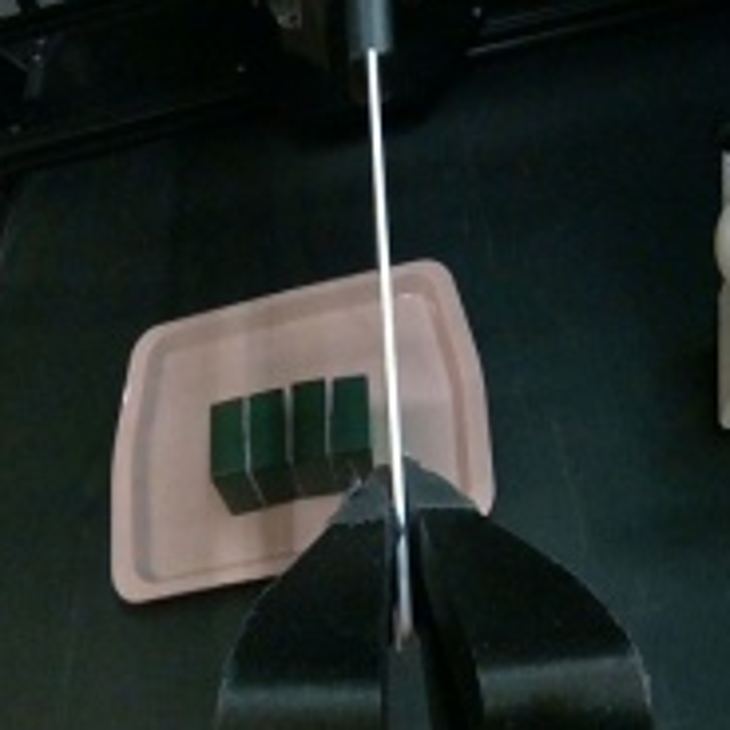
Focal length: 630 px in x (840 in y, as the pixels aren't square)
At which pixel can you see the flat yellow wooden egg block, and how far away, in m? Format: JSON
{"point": null, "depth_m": null}
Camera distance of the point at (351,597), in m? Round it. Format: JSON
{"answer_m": 0.09}
